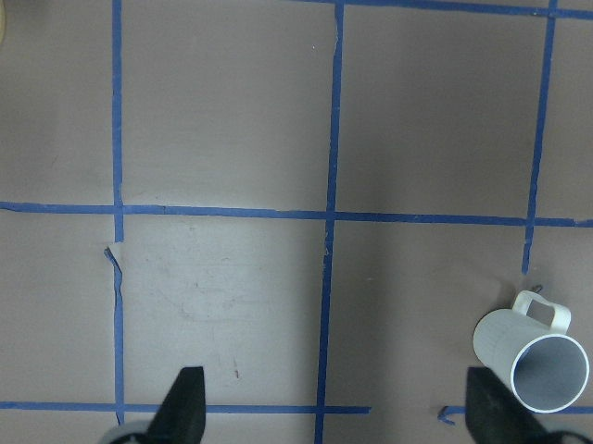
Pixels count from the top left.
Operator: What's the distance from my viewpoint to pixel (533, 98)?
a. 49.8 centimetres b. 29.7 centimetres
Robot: a.
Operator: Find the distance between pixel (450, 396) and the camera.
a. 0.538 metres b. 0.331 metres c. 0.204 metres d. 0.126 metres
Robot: a.
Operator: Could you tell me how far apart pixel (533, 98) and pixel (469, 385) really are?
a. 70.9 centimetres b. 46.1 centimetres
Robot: b.
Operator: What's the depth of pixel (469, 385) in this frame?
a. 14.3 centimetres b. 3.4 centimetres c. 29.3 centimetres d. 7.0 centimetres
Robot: a.
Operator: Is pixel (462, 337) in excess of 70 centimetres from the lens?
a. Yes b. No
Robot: b.
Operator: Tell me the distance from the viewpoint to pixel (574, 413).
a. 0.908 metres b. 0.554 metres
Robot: b.
